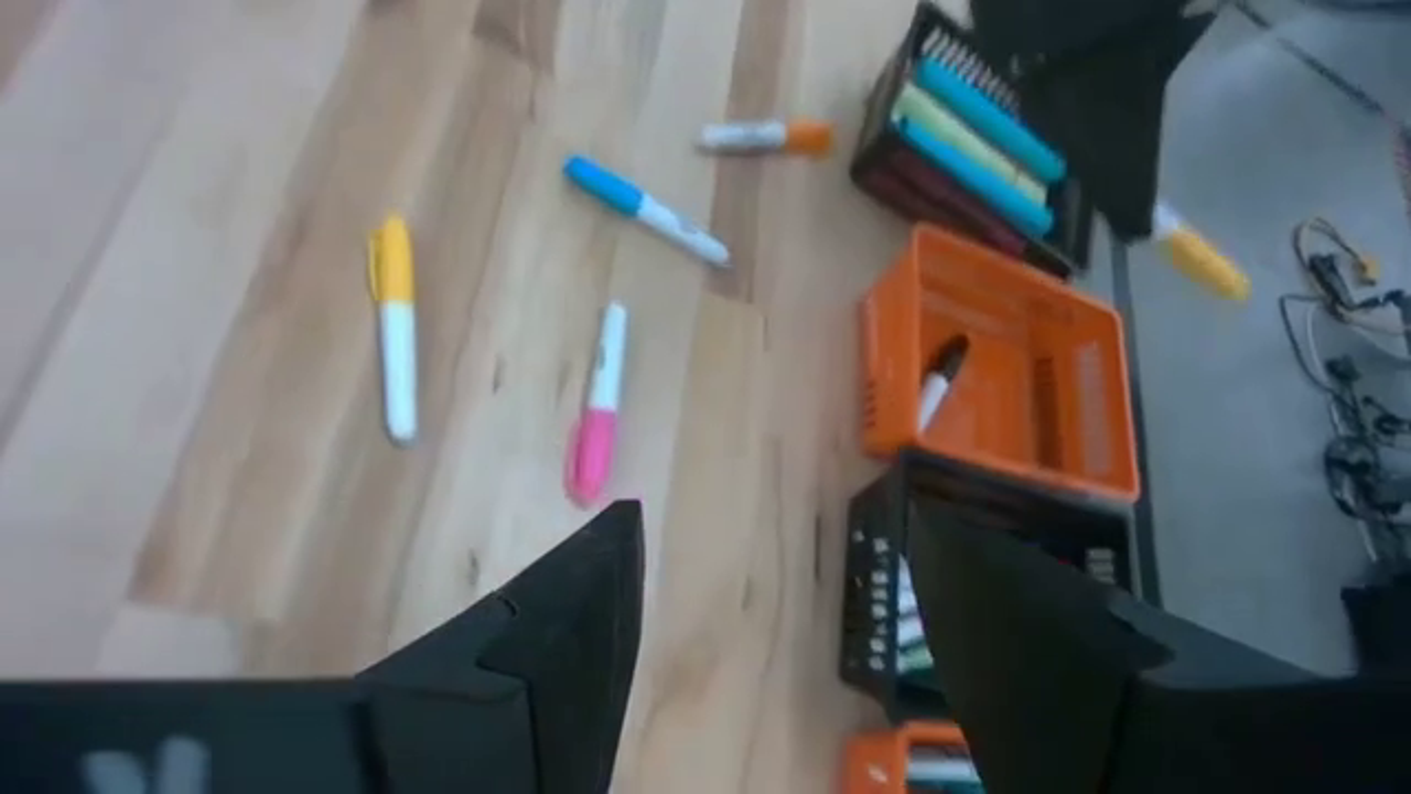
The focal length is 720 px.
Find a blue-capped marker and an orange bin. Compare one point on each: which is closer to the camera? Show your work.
Blue-capped marker: pixel (620, 195), depth ≈ 32.7 cm
Orange bin: pixel (1037, 409), depth ≈ 42.6 cm
Depths: 32.7 < 42.6
Closer: blue-capped marker
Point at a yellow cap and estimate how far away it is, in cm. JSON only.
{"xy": [389, 245], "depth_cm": 27.6}
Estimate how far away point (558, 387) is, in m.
0.302
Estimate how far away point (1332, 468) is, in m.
2.254
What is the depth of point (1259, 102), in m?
2.756
